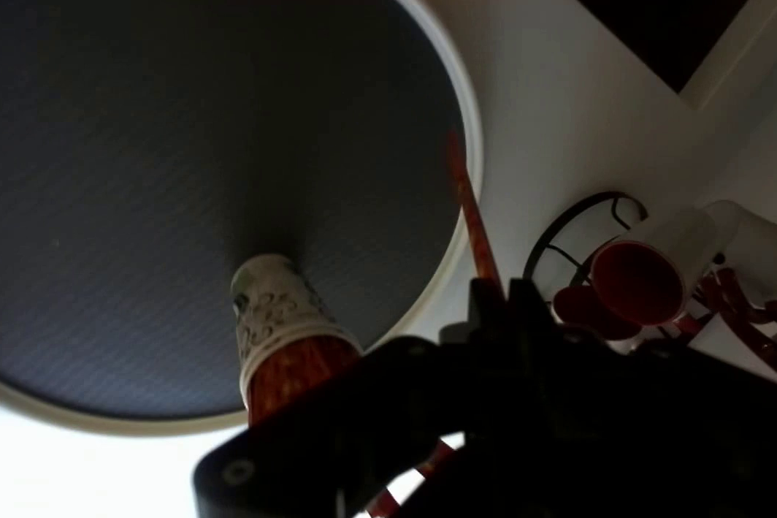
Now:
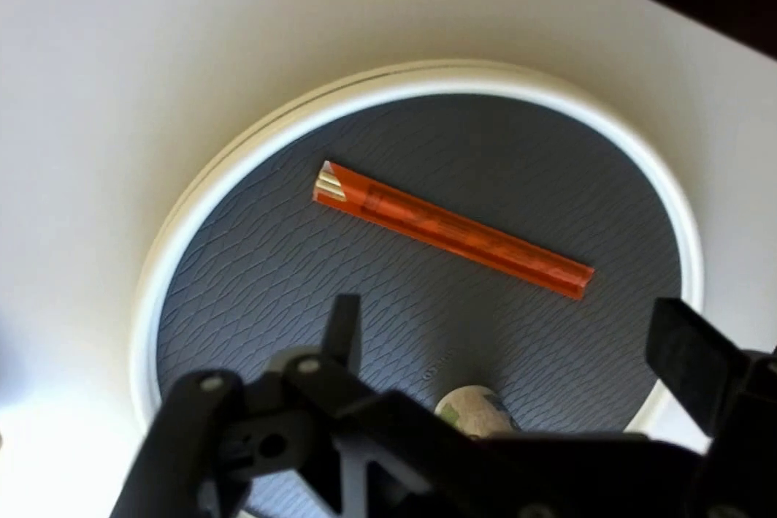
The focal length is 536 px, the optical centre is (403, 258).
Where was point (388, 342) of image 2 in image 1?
[184, 204]
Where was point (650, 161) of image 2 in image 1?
[445, 54]
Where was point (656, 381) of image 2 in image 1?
[438, 266]
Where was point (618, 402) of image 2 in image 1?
[405, 285]
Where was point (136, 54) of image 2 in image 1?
out of view
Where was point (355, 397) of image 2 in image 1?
on the gripper
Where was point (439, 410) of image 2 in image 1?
[236, 280]
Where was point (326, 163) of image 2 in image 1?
out of view
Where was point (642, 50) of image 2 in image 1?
out of view
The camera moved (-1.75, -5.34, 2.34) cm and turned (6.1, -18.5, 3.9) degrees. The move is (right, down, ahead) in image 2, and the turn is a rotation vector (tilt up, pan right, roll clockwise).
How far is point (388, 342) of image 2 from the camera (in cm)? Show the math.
Match in image 1: (184, 204)
Lens distortion: small
With the camera's turn undone = (184, 204) rotated by (-6.1, 18.5, -3.9) degrees = (368, 272)
Parallax in y = 272 - 342 = -70 px
Pixels from centre = 272 - 258 = 14 px
Depth = (focal length * move down - pixels from centre * move ahead) / parallax = (536 * (-5.34) - 14 * 2.34) / (-70) = (-2862.24 - 32.76) / (-70) = -2895 / (-70) = 41.4 cm
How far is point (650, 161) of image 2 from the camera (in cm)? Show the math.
Match in image 1: (445, 54)
Lens distortion: small
With the camera's turn undone = (445, 54) rotated by (-6.1, 18.5, -3.9) degrees = (612, 96)
Parallax in y = 96 - 161 = -65 px
Pixels from centre = 96 - 258 = -162 px
Depth = (focal length * move down - pixels from centre * move ahead) / parallax = (536 * (-5.34) - (-162) * 2.34) / (-65) = (-2862.24 - (-379.08)) / (-65) = -2483.16 / (-65) = 38.2 cm
